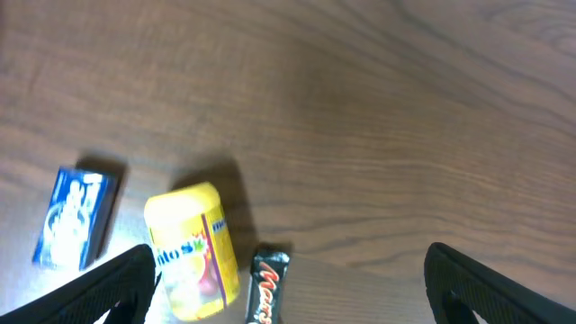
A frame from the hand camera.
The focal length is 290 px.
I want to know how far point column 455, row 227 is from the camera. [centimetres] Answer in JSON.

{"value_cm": 30.1}

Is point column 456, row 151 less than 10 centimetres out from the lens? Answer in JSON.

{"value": false}

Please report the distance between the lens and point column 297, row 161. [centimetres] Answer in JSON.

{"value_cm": 27.7}

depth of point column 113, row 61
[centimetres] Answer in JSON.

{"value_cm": 25.3}

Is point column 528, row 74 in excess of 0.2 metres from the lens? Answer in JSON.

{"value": true}

